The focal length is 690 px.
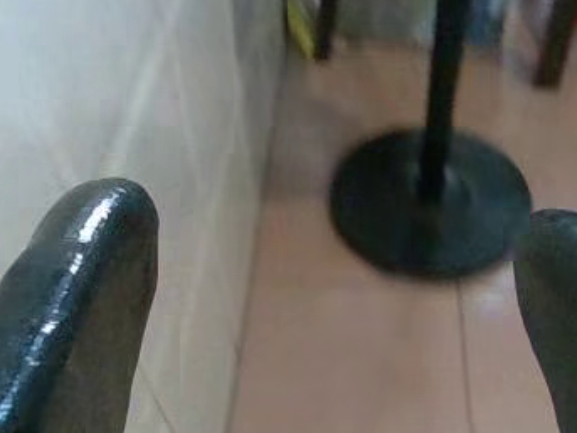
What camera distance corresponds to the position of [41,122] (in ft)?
0.912

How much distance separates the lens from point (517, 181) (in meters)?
0.940

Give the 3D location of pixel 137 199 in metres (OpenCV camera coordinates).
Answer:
(-0.021, -0.003, 0.097)

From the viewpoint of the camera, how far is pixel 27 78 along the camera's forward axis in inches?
10.34

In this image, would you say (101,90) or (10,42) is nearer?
(10,42)

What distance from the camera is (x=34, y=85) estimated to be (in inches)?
10.60

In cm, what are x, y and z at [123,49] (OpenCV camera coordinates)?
(-9.0, -9.2, 37.0)

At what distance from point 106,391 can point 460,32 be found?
748mm

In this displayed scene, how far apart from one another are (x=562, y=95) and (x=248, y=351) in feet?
2.116

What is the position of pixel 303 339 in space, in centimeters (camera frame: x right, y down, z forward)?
(1.9, 15.0, 84.8)

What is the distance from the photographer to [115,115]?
1.194 ft

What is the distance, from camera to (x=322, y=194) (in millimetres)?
968

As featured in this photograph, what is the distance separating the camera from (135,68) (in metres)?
0.391

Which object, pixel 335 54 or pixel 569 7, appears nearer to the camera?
pixel 569 7

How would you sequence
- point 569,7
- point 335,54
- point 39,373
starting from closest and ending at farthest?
point 39,373
point 569,7
point 335,54

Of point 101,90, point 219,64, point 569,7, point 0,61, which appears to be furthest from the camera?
point 569,7

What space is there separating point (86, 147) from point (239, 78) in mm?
441

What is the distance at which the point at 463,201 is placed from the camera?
92.5 cm

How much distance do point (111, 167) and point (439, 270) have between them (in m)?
0.590

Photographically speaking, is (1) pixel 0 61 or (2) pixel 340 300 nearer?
(1) pixel 0 61

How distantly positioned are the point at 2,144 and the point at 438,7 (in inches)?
23.87

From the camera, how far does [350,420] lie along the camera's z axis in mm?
797

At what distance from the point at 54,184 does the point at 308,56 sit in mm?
907
